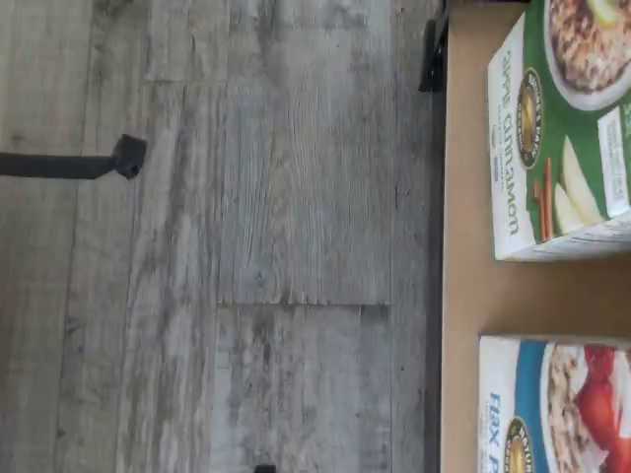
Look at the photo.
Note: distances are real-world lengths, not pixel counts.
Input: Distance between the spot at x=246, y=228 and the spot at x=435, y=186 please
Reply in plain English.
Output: The real-world distance between the spot at x=246, y=228 and the spot at x=435, y=186 is approximately 0.149 m.
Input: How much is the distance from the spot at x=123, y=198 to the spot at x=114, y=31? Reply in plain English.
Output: Taking depth into account, the spot at x=123, y=198 and the spot at x=114, y=31 are 0.141 m apart.
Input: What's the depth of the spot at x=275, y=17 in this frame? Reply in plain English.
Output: Relative to the camera, the spot at x=275, y=17 sits at a depth of 0.485 m.
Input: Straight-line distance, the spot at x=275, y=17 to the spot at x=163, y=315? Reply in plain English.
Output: The spot at x=275, y=17 and the spot at x=163, y=315 sit about 0.255 m from each other.
